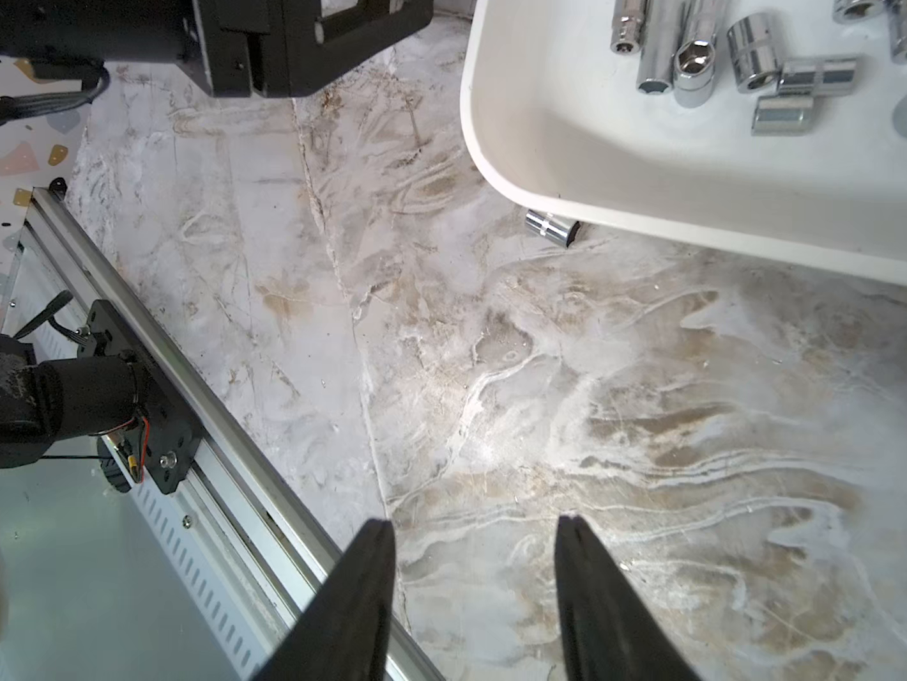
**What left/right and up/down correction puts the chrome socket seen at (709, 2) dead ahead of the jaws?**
10.5 cm to the right / 11.2 cm up.

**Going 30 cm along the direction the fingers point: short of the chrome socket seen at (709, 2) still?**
No.

